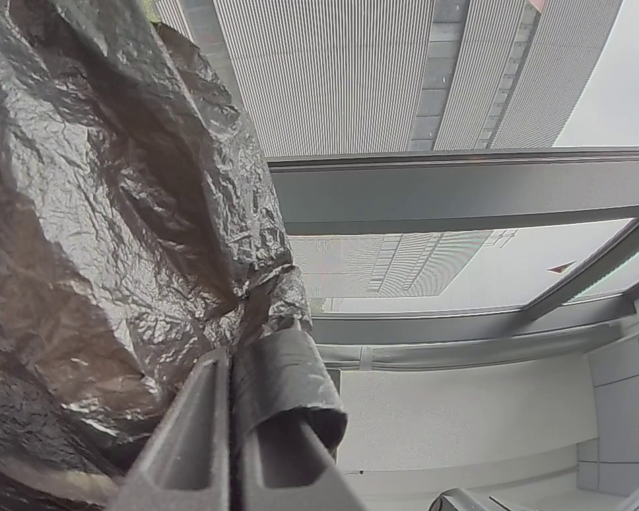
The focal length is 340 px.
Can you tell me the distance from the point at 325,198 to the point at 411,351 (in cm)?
178.8

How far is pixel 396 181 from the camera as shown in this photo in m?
0.779

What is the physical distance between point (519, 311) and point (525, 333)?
0.142m

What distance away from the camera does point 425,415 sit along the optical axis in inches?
91.46

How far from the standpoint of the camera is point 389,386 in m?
2.362

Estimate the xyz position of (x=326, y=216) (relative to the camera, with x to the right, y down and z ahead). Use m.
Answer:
(0.016, -0.083, 0.741)

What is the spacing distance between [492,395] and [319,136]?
2444 millimetres

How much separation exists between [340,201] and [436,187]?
0.748 ft

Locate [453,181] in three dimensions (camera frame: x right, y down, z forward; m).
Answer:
(0.317, -0.158, 0.787)

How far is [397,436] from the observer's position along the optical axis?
7.484 ft

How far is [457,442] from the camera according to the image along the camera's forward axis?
7.551 feet

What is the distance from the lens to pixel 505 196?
30.76 inches

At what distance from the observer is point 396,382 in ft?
7.802

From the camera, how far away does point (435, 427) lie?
2.306 meters

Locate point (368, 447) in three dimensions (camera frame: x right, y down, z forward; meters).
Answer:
(0.364, 1.279, 2.250)

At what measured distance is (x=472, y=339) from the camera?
6.985 feet
